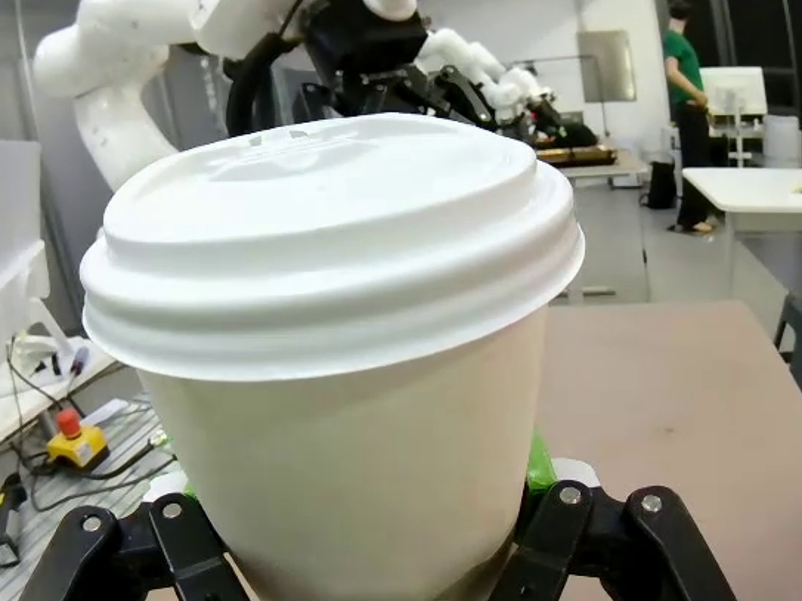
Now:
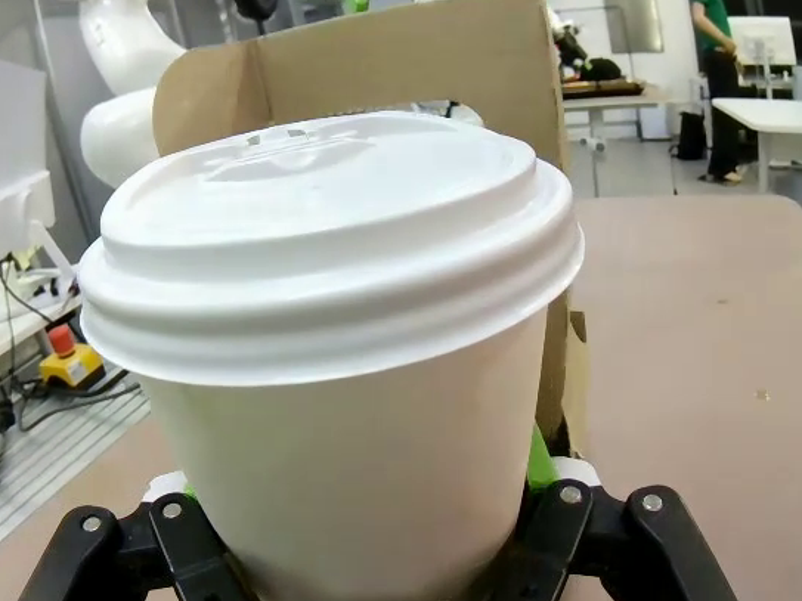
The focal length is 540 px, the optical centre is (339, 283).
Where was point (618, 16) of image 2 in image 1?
[592, 66]
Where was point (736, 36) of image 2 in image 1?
[708, 88]
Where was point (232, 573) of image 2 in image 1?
on the gripper
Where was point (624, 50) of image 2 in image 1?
[596, 99]
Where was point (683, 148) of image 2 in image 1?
[653, 197]
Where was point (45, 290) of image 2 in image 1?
[46, 366]
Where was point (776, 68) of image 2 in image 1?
[746, 117]
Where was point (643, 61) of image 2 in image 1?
[615, 110]
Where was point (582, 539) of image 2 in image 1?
on the gripper
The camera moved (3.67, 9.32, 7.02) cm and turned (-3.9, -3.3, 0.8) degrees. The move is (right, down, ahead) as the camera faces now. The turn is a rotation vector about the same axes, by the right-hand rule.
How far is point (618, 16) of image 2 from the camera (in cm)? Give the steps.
Same point in image 1: (592, 66)
Lens distortion: too large to triangulate
Depth ≈ 472.2 cm
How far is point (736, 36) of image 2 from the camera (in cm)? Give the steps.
Same point in image 1: (708, 88)
Lens distortion: too large to triangulate
Depth ≈ 317.8 cm
